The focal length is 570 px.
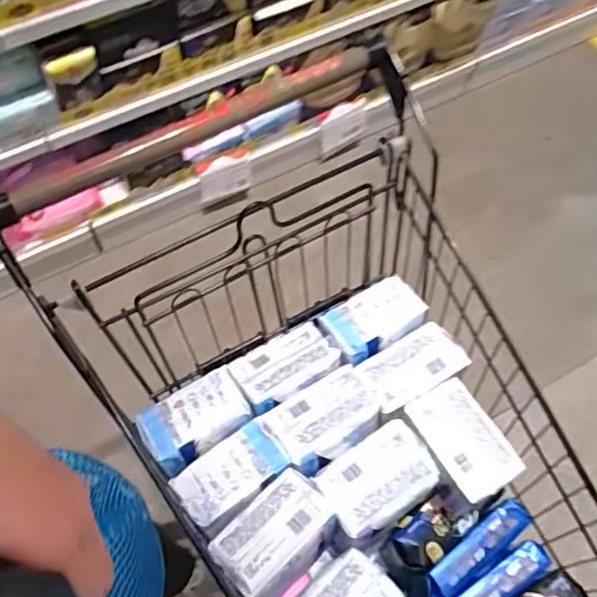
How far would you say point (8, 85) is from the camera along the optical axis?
111.4 cm

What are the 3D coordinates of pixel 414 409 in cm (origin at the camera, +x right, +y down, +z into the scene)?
(13.3, 12.9, 65.6)

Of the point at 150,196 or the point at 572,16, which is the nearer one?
the point at 150,196

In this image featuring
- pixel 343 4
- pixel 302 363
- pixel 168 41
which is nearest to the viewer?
pixel 302 363

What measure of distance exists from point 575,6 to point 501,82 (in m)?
0.322

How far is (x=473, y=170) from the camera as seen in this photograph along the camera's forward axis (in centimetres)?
210.7

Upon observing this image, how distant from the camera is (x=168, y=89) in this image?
1317 millimetres

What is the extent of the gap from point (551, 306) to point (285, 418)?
133.7 centimetres

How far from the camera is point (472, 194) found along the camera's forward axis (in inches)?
83.89

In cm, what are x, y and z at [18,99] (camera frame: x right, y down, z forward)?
(-57.1, -40.5, 114.5)

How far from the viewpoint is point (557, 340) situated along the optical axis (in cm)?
164.4

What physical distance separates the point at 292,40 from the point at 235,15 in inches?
6.60

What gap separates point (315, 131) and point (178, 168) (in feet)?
1.403

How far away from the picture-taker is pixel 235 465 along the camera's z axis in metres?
0.619

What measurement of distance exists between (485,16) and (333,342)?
1.488 metres

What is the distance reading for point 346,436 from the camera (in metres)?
0.643

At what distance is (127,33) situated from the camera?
1.161 metres

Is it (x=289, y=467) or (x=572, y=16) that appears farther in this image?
(x=572, y=16)

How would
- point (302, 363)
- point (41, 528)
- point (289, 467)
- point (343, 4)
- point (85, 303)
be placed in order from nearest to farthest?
point (41, 528), point (85, 303), point (289, 467), point (302, 363), point (343, 4)

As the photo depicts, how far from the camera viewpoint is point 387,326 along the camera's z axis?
71.6 cm

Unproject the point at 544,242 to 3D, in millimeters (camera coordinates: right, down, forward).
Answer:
(868, -193, 2063)

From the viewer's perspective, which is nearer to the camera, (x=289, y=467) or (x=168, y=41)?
(x=289, y=467)

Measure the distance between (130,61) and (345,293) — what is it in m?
0.799
